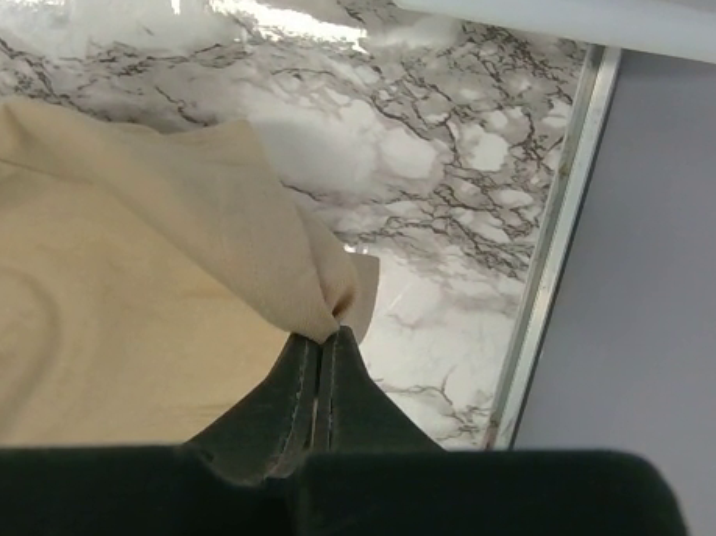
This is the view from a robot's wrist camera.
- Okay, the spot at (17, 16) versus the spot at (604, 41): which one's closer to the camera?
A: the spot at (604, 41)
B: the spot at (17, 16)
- A: the spot at (604, 41)
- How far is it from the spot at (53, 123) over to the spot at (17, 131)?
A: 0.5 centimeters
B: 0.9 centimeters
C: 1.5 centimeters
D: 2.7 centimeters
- D: 2.7 centimeters
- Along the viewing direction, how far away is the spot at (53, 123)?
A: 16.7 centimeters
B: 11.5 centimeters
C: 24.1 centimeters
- C: 24.1 centimeters
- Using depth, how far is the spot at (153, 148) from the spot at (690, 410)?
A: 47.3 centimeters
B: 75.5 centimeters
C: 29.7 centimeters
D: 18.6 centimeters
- C: 29.7 centimeters
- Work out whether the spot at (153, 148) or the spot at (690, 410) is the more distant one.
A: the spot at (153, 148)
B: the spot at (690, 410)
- B: the spot at (690, 410)
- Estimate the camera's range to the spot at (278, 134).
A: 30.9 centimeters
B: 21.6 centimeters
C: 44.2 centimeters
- A: 30.9 centimeters
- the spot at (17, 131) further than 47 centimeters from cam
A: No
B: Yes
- A: No
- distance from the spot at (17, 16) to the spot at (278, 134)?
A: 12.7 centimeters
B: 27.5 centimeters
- A: 12.7 centimeters
